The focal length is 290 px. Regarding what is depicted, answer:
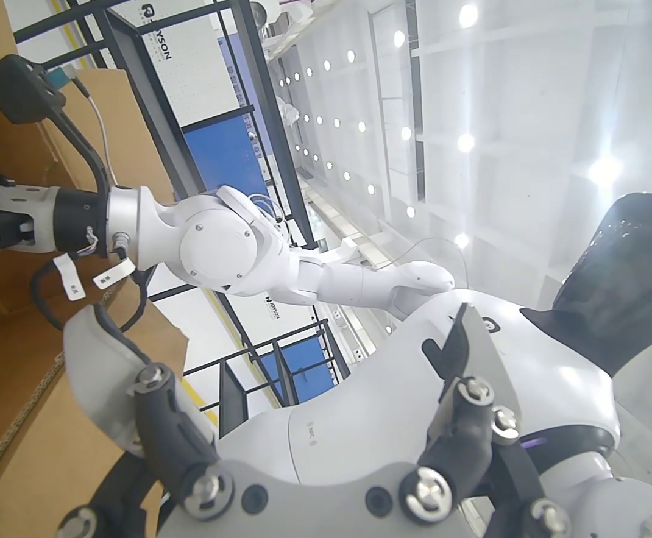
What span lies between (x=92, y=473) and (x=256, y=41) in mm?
930

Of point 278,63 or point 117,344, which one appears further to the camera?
point 278,63

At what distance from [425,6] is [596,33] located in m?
2.299

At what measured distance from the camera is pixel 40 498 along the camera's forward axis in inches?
5.26

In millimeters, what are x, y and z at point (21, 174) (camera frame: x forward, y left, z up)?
(286, 322, 102)

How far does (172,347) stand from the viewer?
362 millimetres

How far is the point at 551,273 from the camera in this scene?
4026 millimetres

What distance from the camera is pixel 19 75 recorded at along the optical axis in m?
0.166

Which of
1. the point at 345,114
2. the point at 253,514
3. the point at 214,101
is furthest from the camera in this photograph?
the point at 345,114

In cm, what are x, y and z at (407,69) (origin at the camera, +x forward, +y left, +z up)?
(483.0, -129.5, 318.0)

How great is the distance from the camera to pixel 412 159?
5408 mm

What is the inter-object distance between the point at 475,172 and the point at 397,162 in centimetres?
168.1

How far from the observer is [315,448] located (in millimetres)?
416

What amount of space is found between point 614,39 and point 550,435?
4.054 m

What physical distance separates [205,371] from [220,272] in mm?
2322

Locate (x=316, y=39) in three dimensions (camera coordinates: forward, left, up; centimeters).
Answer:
(626.9, 19.6, 475.9)

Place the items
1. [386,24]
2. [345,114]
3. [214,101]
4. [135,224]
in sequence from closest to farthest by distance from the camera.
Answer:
1. [135,224]
2. [214,101]
3. [386,24]
4. [345,114]

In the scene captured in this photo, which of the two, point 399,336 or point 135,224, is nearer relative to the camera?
point 135,224

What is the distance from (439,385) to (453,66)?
5037mm

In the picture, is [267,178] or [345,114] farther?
[345,114]

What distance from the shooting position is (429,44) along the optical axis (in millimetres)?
4308

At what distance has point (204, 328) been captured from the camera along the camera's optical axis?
276.7 cm

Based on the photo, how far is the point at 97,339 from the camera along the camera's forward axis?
76 mm
